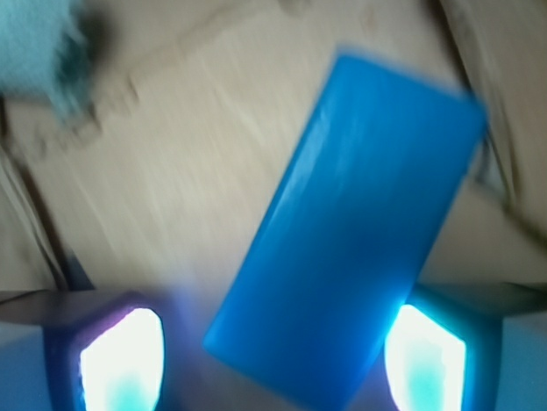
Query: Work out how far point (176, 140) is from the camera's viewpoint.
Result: about 6.7 cm
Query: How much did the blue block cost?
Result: The photo can't show what the blue block cost.
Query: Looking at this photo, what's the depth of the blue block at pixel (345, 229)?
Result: about 5.2 cm
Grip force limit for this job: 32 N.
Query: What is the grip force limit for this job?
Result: The grip force limit is 32 N.
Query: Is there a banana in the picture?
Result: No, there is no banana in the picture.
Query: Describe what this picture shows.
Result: A blurry close-up shows a blue rectangular block on a pale brown surface, with brightly lit gripper fingers at the bottom edge and a fuzzy teal object in the top left corner.
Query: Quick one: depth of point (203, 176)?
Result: about 6.6 cm
